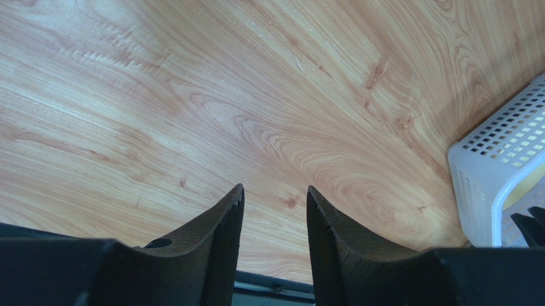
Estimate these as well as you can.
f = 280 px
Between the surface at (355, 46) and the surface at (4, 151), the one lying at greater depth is the surface at (355, 46).
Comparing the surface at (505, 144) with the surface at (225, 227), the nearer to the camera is the surface at (225, 227).
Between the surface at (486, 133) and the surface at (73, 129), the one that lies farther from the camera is the surface at (486, 133).
